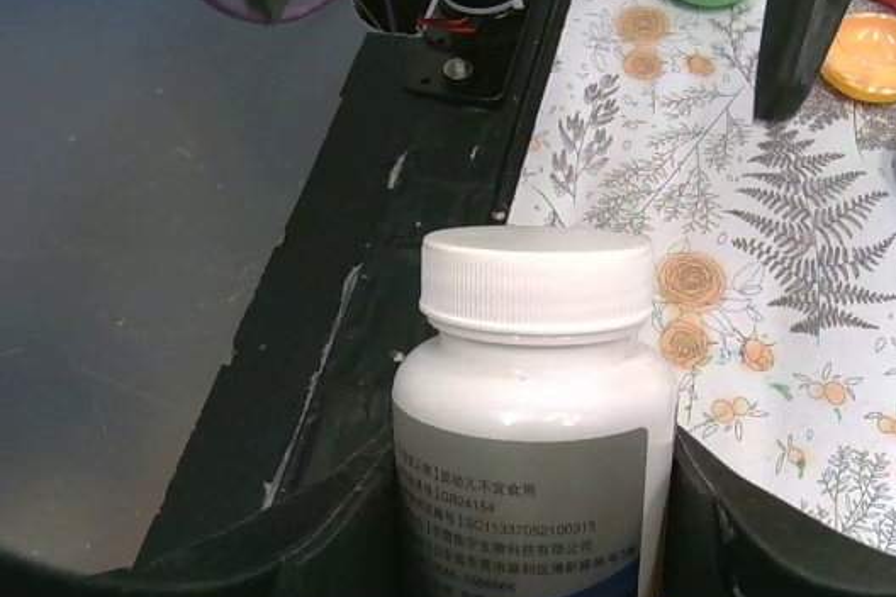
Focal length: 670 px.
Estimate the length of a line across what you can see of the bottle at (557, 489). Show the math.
Actual size ≈ 4.5 cm
Endpoints: (399, 489), (667, 489)
Apparent size = 667 - 399 = 268 px
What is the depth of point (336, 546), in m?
0.088
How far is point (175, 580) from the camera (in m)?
0.064
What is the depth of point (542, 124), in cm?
43.6
